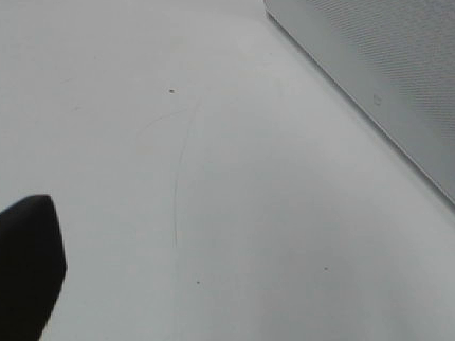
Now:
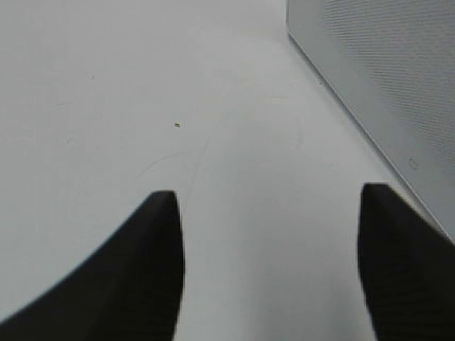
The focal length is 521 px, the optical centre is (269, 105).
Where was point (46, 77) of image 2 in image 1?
[52, 60]
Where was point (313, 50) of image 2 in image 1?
[288, 20]
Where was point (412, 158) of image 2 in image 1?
[375, 96]
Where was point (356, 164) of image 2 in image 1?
[332, 114]
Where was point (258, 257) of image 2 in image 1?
[247, 190]
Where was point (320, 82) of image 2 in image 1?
[296, 50]
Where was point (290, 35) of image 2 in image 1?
[268, 14]
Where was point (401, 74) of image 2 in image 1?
[358, 18]
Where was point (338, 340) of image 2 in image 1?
[319, 250]
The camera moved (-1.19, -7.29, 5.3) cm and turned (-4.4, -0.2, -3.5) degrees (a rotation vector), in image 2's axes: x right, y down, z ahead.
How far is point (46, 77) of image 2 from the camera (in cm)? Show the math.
Same point in image 1: (52, 60)
Lens distortion: small
Corrected for the turn = (52, 60) rotated by (4.4, 0.2, 3.5) degrees = (56, 6)
Disparity in y = 6 − 77 = -71 px
Pixels from centre = 6 − 105 = -99 px
Depth = (focal length × move down − pixels from centre × move ahead) ÷ disparity = (521 × (-7.29) − (-99) × 5.3) ÷ (-71) = (-3798.09 − (-524.7)) ÷ (-71) = -3273.39 ÷ (-71) = 46.1 cm
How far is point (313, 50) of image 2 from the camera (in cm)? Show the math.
Same point in image 1: (288, 20)
Lens distortion: small
Corrected for the turn = (288, 20) rotated by (4.4, 0.2, 3.5) degrees = (297, -20)
Disparity in y = -20 − 50 = -70 px
Pixels from centre = -20 − 105 = -125 px
Depth = (focal length × move down − pixels from centre × move ahead) ÷ disparity = (521 × (-7.29) − (-125) × 5.3) ÷ (-70) = (-3798.09 − (-662.5)) ÷ (-70) = -3135.59 ÷ (-70) = 44.8 cm
